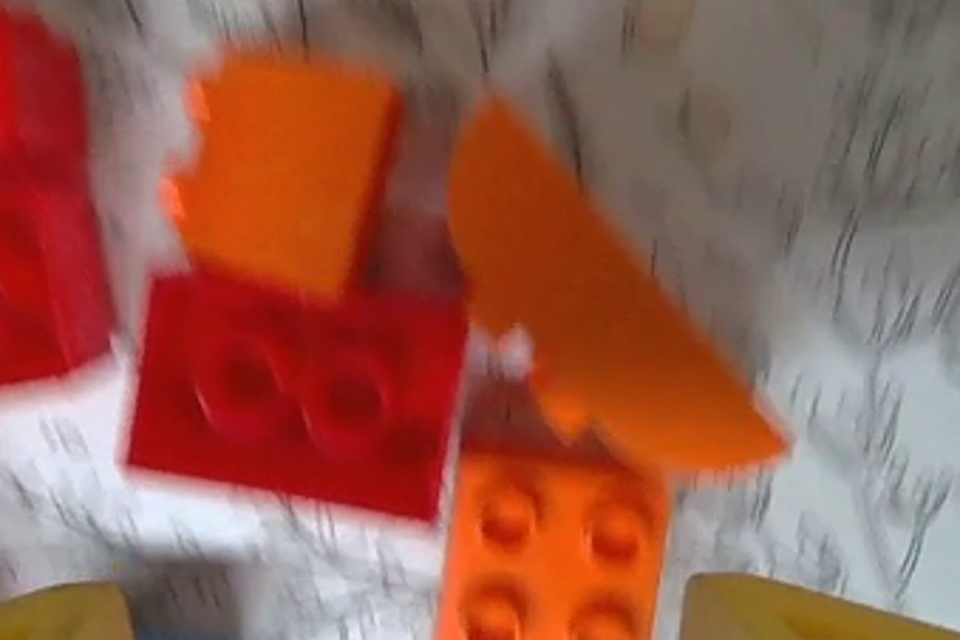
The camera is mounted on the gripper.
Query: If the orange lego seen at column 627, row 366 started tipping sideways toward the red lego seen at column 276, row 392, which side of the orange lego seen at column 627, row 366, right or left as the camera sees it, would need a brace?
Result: left
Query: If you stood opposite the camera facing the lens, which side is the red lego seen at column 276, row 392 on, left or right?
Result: right
